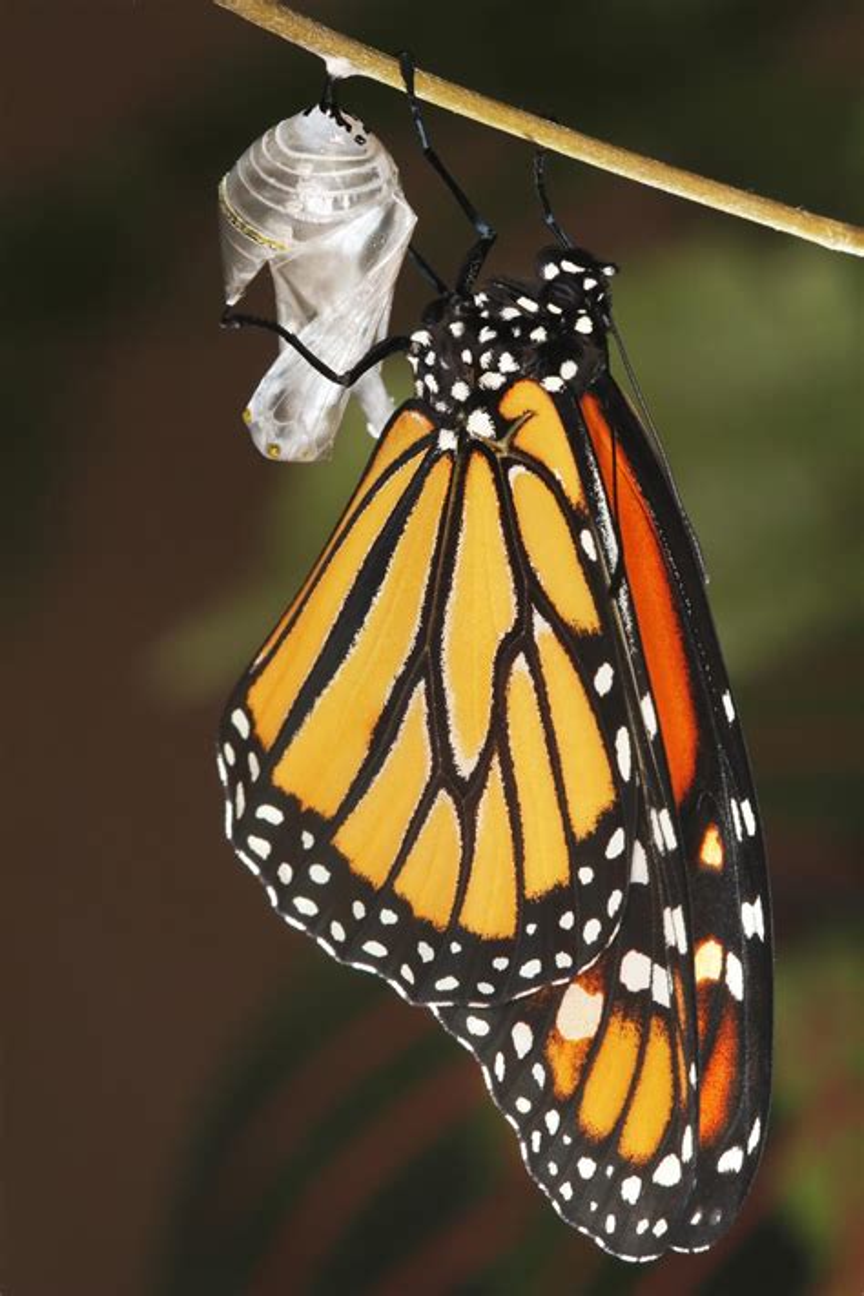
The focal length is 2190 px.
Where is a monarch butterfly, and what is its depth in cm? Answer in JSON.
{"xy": [529, 762], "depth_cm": 13.6}
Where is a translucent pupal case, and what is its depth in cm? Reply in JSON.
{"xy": [314, 268], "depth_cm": 12.9}
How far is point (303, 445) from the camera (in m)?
0.130
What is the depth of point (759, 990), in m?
0.133
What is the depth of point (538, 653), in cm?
13.5
